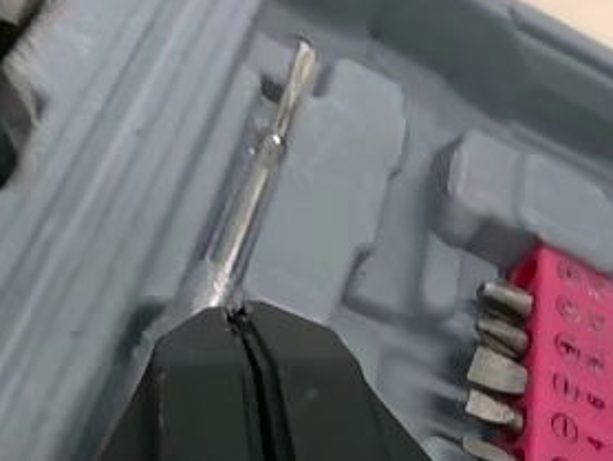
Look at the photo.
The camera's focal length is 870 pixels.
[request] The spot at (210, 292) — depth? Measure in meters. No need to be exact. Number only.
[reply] 0.12
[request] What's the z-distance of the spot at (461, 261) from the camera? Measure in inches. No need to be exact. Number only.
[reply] 6
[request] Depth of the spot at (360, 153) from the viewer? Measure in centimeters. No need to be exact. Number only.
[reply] 15
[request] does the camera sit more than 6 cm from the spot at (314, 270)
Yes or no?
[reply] Yes.
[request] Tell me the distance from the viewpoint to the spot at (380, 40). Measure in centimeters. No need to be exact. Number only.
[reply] 20
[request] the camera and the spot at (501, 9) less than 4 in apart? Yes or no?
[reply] No.
